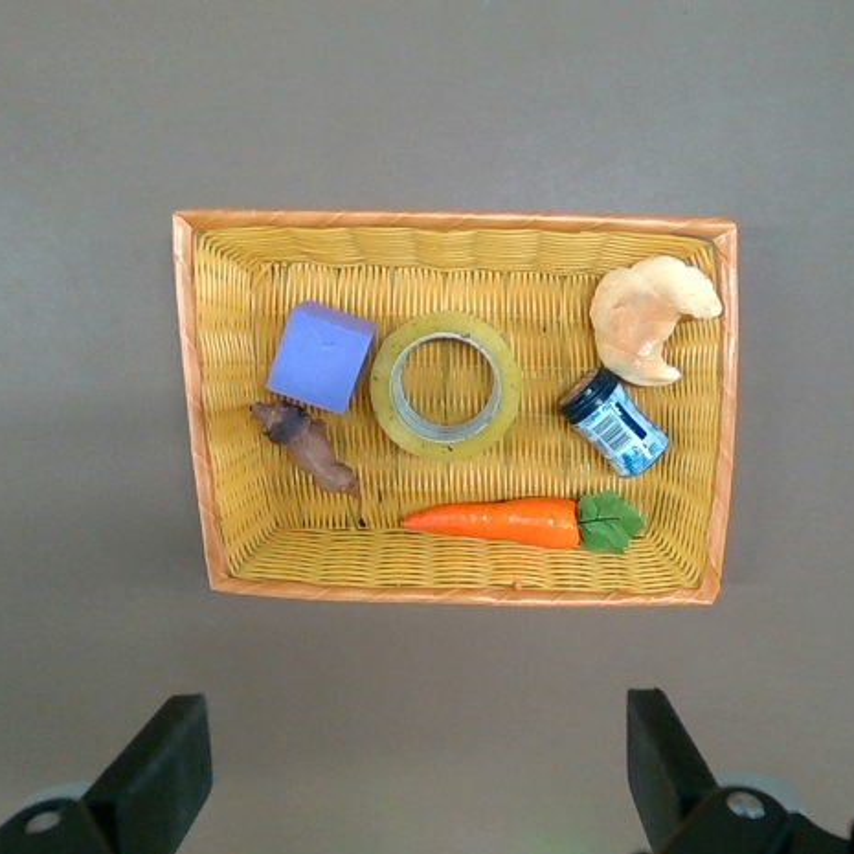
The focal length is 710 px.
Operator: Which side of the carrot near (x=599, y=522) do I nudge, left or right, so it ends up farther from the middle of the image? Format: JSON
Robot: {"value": "left"}
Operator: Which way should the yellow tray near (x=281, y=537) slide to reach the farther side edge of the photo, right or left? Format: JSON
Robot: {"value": "right"}
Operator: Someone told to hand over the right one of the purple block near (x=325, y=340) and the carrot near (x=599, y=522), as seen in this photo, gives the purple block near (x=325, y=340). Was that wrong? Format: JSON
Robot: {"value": "yes"}
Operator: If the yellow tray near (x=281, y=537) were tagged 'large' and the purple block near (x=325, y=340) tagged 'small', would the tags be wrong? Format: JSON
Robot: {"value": "no"}
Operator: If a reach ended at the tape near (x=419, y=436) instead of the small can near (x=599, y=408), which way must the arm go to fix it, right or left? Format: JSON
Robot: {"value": "right"}
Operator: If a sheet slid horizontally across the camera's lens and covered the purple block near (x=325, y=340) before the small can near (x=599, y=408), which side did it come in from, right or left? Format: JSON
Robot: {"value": "left"}
